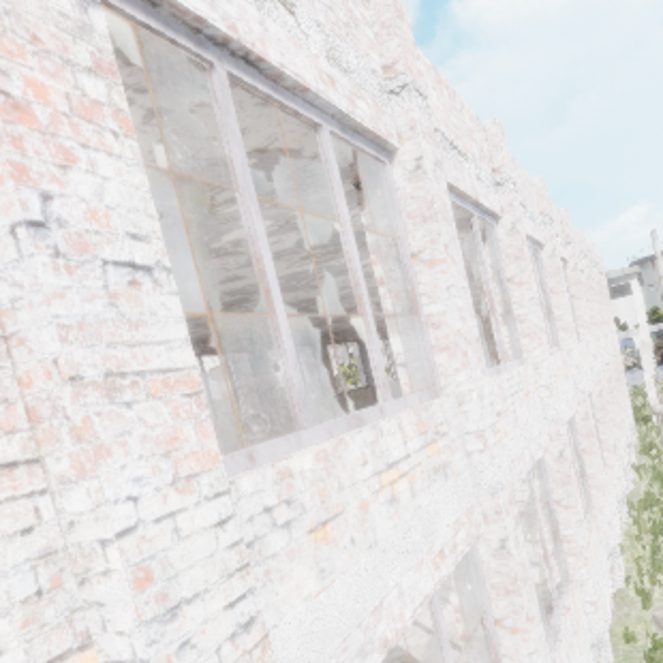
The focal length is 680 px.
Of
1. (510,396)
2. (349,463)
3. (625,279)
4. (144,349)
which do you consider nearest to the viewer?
(144,349)

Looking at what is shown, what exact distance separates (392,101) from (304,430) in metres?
3.66

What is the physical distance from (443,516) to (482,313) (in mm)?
33379

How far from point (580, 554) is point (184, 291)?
7990mm

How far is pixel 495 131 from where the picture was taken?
10.5m

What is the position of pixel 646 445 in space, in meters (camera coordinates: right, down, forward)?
(14.09, 5.11, 28.69)

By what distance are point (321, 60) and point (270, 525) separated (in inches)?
134

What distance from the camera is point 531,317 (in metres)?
10.2

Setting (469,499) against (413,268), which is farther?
(413,268)

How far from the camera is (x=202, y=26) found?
3.87m

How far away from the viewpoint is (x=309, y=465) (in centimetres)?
354

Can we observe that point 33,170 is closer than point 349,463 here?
Yes

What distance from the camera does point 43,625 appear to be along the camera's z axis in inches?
77.8

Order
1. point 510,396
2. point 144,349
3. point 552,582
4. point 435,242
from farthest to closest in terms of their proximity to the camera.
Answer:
point 552,582 > point 510,396 > point 435,242 > point 144,349

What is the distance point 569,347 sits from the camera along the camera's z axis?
14.3 m

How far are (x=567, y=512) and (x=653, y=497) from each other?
11.6 m

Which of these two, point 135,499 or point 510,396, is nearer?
point 135,499

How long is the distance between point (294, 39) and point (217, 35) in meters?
0.94

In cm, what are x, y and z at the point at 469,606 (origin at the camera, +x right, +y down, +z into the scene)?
(133, 265, 613)

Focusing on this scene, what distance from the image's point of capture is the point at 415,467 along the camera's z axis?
16.0 ft

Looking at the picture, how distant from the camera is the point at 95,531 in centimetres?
207

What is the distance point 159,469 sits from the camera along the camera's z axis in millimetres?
2287

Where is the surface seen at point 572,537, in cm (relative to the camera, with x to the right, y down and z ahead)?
(377, 323, 997)
